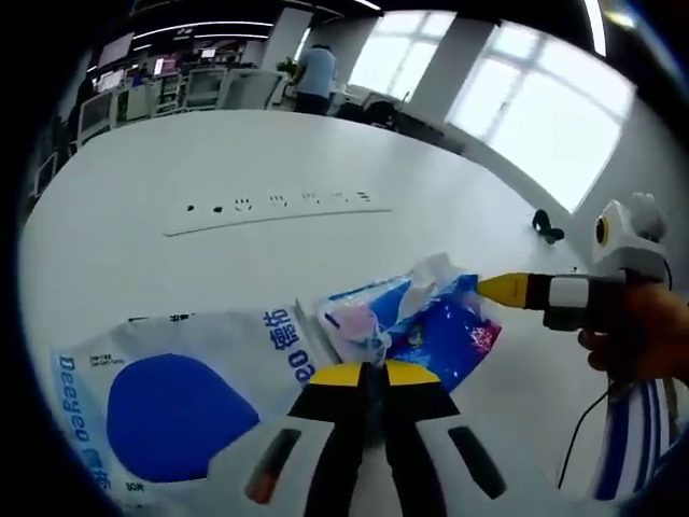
point <502, 246> to point <436, 236> depth separation: 92 mm.
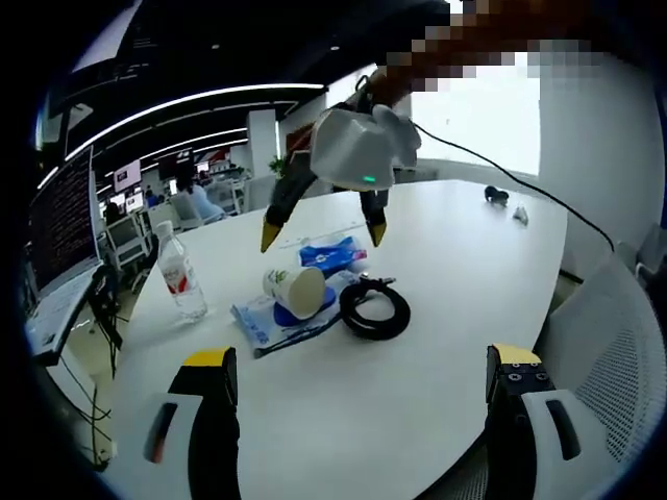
point <250, 119> to point <436, 276> depth separation: 4169 mm.
